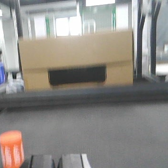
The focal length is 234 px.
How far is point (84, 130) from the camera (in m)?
0.690
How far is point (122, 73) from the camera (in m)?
1.001
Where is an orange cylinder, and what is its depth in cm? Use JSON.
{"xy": [11, 153], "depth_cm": 45.4}
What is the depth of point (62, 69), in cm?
98.4
